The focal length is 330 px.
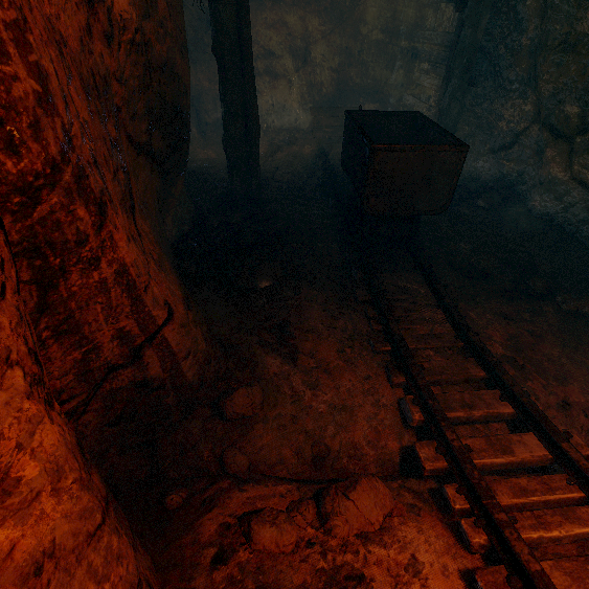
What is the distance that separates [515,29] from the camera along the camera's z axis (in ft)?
17.7

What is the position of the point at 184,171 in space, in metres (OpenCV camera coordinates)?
(-1.45, -1.64, 4.48)

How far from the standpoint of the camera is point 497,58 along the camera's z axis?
590 cm

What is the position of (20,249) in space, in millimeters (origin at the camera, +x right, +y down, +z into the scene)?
(-1094, -182, 1379)

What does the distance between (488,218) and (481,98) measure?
9.09 feet

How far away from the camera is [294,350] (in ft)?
10.4

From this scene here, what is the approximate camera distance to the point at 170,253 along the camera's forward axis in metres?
3.65

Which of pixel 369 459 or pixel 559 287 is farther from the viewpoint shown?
pixel 559 287

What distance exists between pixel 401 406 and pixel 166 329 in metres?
1.88

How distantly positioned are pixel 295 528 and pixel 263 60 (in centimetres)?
1021

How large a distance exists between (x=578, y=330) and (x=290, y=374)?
9.96ft

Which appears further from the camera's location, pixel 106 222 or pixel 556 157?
pixel 556 157

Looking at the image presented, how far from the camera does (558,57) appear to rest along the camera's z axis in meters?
4.41

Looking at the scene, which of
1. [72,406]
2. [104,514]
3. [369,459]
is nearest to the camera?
[104,514]

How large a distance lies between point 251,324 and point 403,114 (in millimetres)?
3449

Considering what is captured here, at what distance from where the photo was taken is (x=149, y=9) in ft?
8.75

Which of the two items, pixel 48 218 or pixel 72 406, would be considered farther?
pixel 72 406

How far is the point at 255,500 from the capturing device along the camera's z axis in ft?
6.71

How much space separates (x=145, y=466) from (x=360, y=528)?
1490mm

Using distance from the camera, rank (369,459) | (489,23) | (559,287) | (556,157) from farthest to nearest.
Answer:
1. (489,23)
2. (556,157)
3. (559,287)
4. (369,459)

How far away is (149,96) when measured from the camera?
2944mm

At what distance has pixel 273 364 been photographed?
2.97 meters

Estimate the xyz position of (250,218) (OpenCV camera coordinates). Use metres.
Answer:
(-0.69, -1.21, 5.31)
